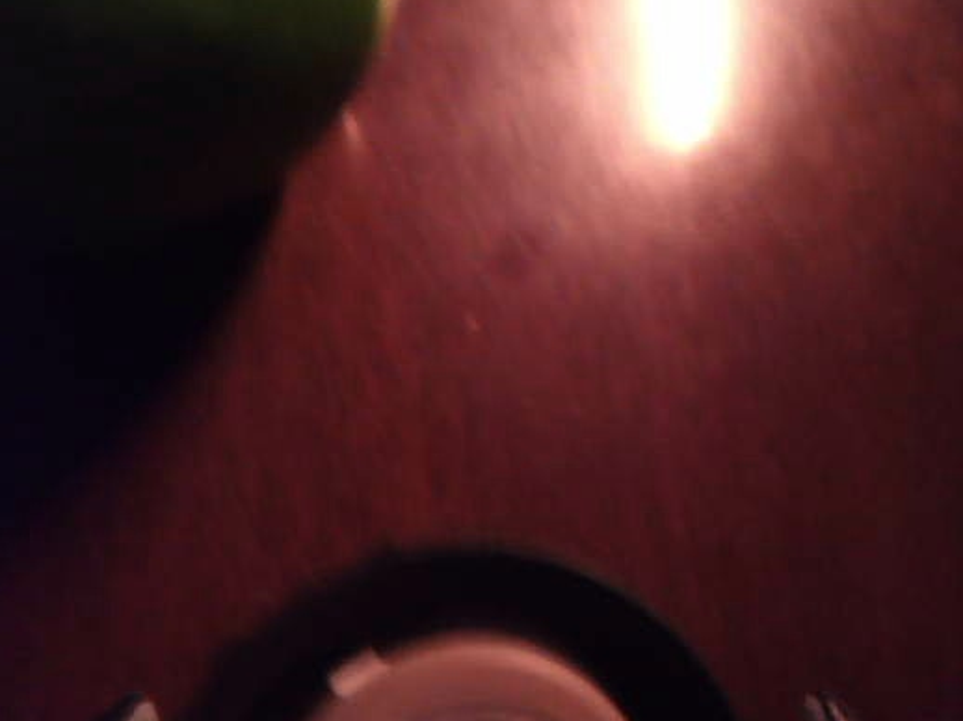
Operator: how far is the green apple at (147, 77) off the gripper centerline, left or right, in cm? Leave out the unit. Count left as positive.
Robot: 3.0
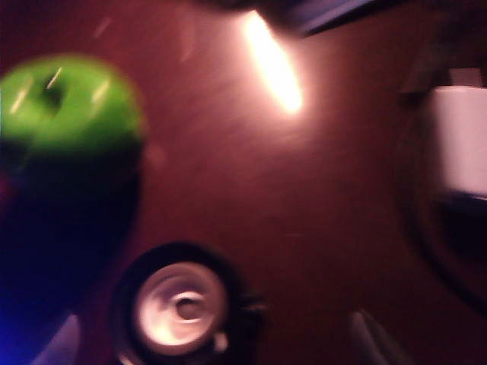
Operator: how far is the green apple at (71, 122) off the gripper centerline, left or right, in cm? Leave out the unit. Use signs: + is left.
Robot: 7.7
